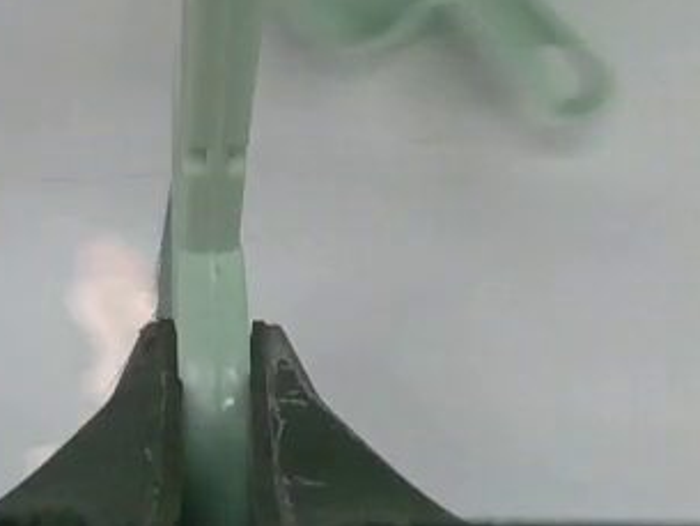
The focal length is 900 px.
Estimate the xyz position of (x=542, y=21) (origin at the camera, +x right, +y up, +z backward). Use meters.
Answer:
(0.079, 0.100, -0.378)

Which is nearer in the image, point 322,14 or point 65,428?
point 322,14

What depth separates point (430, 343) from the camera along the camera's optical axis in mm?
422

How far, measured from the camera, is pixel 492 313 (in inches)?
16.08

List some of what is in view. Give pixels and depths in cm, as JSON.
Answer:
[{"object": "blurred scrap", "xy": [106, 290], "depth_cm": 49.1}, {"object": "brush", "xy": [226, 72], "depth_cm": 10.0}]

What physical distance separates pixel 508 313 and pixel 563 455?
0.065m

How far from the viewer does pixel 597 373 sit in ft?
1.298

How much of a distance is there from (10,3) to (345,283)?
0.254 metres

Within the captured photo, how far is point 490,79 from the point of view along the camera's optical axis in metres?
0.392

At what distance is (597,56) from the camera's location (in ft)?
1.227

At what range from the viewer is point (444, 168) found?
1.334 feet

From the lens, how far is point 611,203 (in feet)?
1.252

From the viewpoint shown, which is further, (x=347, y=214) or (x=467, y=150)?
(x=347, y=214)

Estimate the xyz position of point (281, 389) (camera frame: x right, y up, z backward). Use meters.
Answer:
(-0.008, -0.015, -0.107)

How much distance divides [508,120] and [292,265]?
125mm

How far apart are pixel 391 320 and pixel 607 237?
103mm

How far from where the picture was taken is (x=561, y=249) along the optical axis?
1.289 feet

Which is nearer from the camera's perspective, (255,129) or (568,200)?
(568,200)
